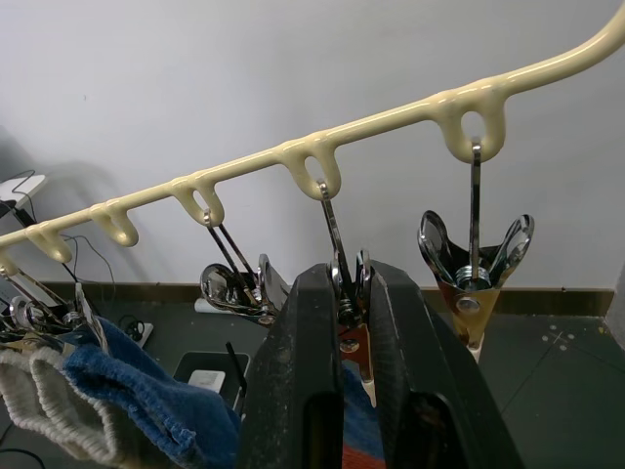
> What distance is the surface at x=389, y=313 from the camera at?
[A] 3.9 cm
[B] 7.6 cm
[B]
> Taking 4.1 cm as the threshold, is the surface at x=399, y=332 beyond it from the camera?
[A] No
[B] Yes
[B]
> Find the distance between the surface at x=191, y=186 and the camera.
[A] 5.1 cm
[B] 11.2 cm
[B]
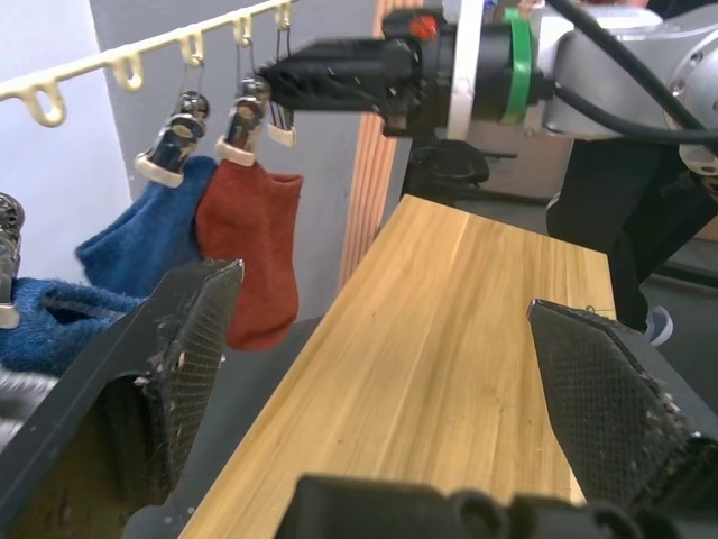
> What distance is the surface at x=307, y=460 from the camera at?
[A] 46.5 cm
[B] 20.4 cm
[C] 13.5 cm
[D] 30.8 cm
[D]
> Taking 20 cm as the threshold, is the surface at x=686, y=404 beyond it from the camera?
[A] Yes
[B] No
[B]
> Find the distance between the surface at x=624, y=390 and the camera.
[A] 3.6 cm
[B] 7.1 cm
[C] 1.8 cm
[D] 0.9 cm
[B]
